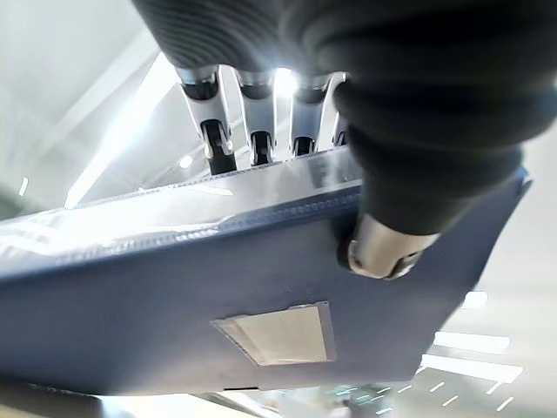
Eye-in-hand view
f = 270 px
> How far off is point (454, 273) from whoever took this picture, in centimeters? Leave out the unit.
11.8
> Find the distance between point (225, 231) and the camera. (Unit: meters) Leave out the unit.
0.091
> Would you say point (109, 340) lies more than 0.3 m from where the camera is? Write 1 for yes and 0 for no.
0
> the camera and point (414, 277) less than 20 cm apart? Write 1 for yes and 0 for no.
1
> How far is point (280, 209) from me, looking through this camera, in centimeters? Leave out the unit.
9.2
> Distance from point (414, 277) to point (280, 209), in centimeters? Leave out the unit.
6.5
